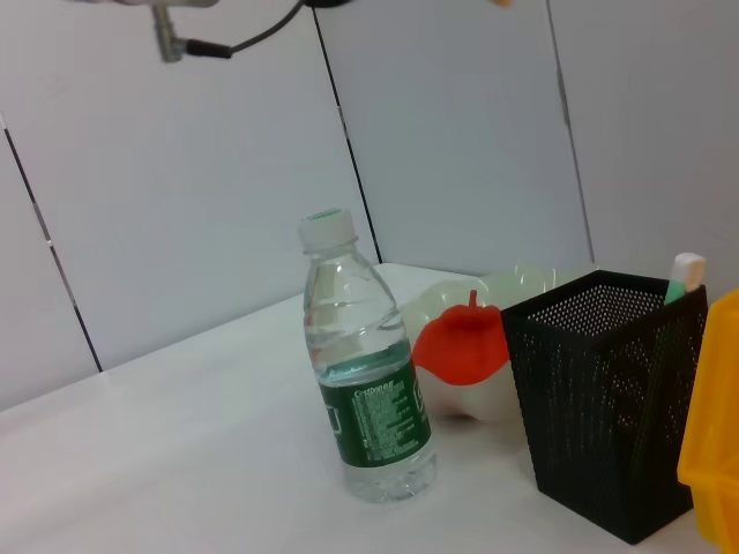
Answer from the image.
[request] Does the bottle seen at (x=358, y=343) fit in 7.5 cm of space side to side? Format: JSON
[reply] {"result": true}
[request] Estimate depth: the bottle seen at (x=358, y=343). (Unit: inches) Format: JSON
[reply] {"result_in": 15.6}
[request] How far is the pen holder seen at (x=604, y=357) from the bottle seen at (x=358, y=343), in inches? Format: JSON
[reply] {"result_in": 5.5}
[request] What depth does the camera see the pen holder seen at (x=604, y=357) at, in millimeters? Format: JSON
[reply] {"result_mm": 313}
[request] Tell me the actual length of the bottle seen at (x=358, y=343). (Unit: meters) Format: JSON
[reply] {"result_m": 0.178}
